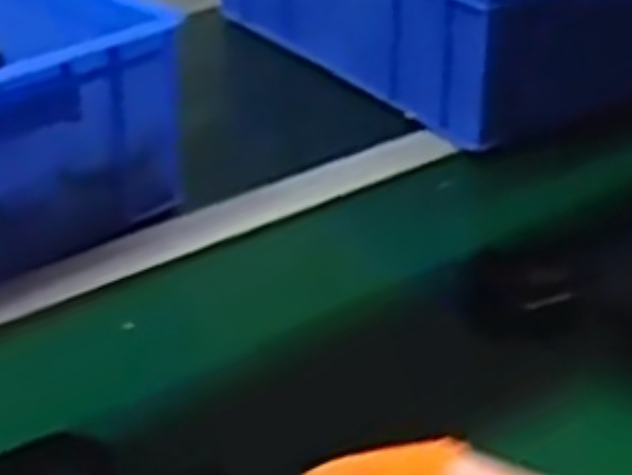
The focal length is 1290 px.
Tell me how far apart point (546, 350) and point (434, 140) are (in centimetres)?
24.3

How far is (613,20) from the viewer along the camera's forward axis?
1.07 meters

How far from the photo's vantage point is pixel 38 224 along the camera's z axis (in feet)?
2.85

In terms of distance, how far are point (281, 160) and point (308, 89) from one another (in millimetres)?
115

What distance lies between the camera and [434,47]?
3.370 feet

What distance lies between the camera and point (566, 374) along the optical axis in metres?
0.86

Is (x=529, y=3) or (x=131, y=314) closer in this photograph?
(x=131, y=314)

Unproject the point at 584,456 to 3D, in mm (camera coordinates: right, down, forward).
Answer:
(179, 146, 850)

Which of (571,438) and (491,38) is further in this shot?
(491,38)

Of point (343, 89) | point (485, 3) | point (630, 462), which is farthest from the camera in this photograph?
point (343, 89)

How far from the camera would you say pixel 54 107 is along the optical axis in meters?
0.83

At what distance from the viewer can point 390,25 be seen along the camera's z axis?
106.6 centimetres

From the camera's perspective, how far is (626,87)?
3.720ft

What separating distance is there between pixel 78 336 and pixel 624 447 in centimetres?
36.5

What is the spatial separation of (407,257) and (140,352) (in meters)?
0.27

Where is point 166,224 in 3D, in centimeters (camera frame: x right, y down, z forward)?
(-10.7, -0.9, 93.2)

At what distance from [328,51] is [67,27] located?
0.837 feet

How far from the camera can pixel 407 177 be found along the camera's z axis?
101.3 cm

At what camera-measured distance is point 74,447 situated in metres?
0.68

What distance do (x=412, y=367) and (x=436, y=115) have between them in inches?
10.02

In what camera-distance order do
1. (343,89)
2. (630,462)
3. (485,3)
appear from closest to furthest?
1. (630,462)
2. (485,3)
3. (343,89)

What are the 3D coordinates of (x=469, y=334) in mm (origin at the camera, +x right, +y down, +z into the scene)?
(103, 65, 860)

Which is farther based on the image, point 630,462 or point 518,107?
point 518,107
